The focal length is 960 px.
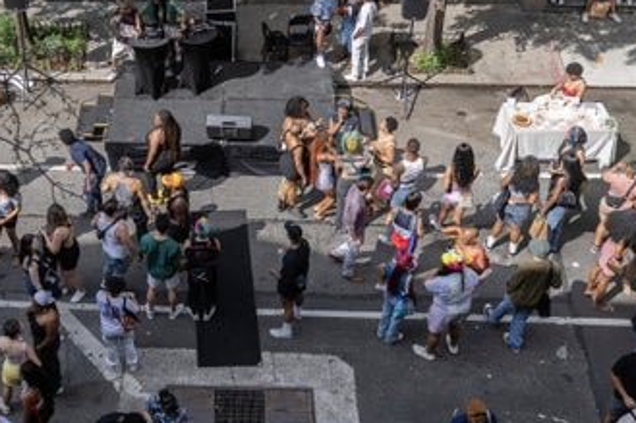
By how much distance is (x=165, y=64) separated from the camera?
15514 mm

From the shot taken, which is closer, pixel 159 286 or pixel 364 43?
pixel 159 286

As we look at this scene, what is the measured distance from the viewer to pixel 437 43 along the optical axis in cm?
1777

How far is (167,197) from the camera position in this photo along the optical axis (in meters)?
12.3

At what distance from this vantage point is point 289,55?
17189 mm

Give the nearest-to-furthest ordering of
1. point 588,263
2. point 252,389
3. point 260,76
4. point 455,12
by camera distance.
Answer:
point 252,389, point 588,263, point 260,76, point 455,12

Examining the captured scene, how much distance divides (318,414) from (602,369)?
3483mm

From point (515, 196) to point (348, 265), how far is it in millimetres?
2325

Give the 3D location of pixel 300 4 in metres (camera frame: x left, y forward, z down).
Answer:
(0.36, 19.47, -4.18)

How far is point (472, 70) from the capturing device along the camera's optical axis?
17.8 m

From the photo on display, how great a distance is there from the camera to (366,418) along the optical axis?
37.1ft

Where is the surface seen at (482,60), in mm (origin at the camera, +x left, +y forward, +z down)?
(-2951, 18095, -2764)

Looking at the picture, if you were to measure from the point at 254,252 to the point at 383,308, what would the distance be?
2212 millimetres

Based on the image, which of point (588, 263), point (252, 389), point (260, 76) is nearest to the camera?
point (252, 389)

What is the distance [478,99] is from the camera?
17.2m

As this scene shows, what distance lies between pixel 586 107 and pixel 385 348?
5626 mm

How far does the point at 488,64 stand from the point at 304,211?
562 cm

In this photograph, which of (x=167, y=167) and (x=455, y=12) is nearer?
(x=167, y=167)

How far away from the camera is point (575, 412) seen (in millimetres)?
11663

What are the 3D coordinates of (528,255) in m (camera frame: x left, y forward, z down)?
(-2.82, 13.77, 0.59)

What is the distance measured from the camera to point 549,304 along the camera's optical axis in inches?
489

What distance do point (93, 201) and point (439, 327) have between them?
502 cm
